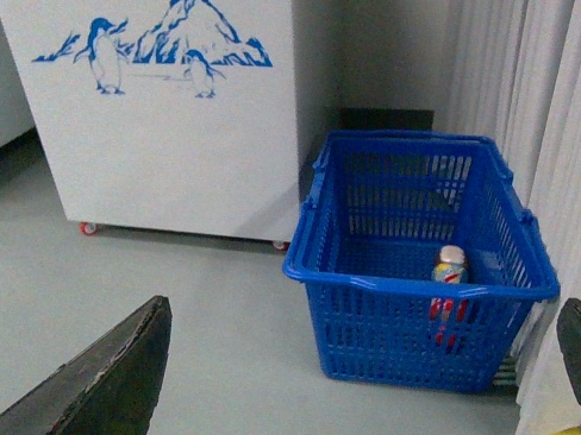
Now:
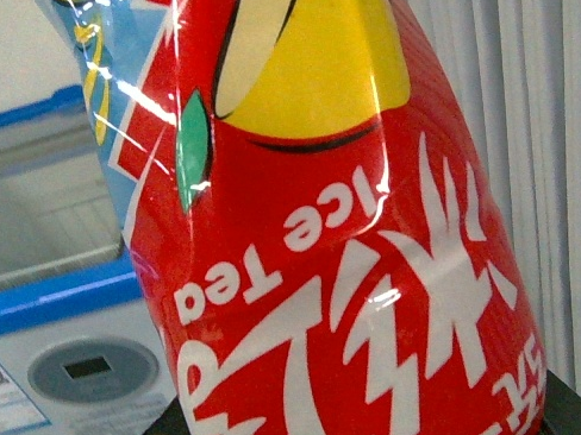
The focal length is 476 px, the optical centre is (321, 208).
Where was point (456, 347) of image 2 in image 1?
moved
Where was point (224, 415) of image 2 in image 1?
moved
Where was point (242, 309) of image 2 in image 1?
moved
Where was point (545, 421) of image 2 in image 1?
on the gripper
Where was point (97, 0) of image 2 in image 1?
out of view
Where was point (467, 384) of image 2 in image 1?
moved
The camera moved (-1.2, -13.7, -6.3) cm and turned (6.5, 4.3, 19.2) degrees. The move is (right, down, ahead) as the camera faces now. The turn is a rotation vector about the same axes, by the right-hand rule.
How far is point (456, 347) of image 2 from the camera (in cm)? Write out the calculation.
In image 1: it moved, so can't triangulate
Depth ≈ 6.1 cm
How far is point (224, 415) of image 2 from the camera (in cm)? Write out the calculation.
In image 1: it moved, so can't triangulate
Depth ≈ 6.6 cm
